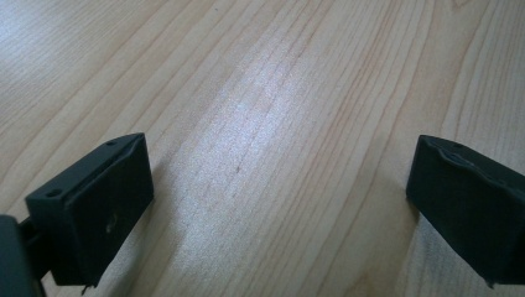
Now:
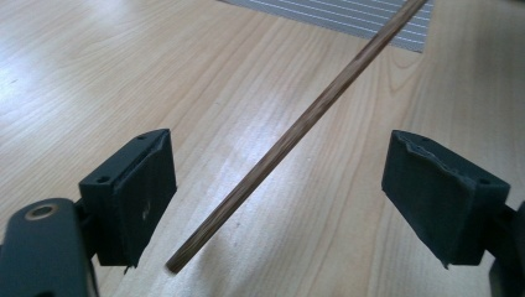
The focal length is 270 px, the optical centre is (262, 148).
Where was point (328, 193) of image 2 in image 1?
[363, 135]
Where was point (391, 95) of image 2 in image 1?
[454, 12]
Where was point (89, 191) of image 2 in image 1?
on the gripper
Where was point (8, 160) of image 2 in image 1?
out of view
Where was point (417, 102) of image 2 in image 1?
[490, 21]
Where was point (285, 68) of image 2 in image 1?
out of view
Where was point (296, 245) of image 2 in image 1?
[317, 201]
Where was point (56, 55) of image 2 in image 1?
out of view
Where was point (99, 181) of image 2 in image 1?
on the gripper
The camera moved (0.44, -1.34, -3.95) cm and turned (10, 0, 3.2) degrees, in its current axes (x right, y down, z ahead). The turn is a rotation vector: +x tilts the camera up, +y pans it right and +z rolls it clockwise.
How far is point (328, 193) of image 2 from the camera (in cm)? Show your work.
Same point in image 1: (363, 135)
Lens distortion: small
Without the rotation = (363, 135) rotated by (-10, 0, -3.2) degrees = (364, 177)
Parallax in x = 364 − 328 = 36 px
Pixels from centre = 364 − 262 = 102 px
Depth = (focal length × move right − pixels from centre × move ahead) ÷ parallax = (270 × 0.44 − 102 × (-3.95)) ÷ 36 = (118.8 − (-402.9)) ÷ 36 = 521.7 ÷ 36 = 14.5 cm
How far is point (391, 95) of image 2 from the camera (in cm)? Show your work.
Same point in image 1: (454, 12)
Lens distortion: small
Without the rotation = (454, 12) rotated by (-10, 0, -3.2) degrees = (434, 57)
Parallax in x = 434 − 391 = 43 px
Pixels from centre = 434 − 262 = 172 px
Depth = (focal length × move right − pixels from centre × move ahead) ÷ parallax = (270 × 0.44 − 172 × (-3.95)) ÷ 43 = (118.8 − (-679.4)) ÷ 43 = 798.2 ÷ 43 = 18.6 cm
